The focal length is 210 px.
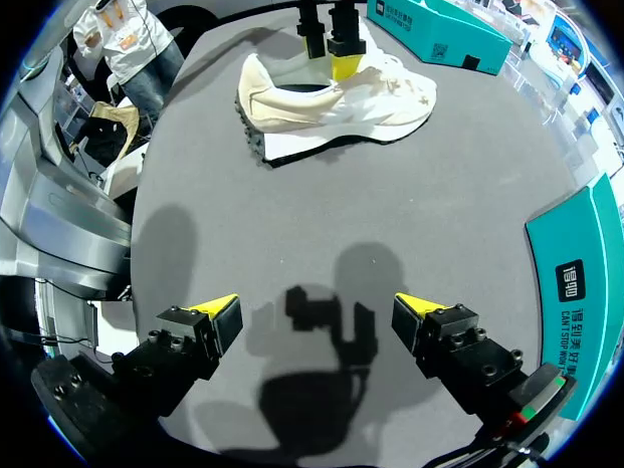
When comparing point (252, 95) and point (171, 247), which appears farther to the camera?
point (171, 247)

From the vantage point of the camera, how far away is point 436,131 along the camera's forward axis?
25.8cm

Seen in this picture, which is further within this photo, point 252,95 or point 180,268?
point 180,268

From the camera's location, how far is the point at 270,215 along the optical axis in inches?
9.65

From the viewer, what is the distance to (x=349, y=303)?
8.30 inches

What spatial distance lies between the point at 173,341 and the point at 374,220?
21.8 cm

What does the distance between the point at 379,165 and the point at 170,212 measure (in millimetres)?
299

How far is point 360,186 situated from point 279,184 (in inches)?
3.84

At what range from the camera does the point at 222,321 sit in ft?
0.28

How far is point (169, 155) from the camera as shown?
0.29m

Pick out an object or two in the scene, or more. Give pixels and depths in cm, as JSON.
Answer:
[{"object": "shoe", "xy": [333, 96], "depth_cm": 18.8}]

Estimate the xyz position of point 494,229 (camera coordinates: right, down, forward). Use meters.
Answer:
(0.248, -0.002, 0.210)

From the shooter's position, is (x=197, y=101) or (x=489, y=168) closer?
(x=489, y=168)

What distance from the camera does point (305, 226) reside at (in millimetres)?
238

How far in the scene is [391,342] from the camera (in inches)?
7.64

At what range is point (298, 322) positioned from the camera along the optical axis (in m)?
0.21

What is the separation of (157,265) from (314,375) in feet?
0.81

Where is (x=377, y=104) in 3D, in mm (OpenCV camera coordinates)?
(77, -152, 210)
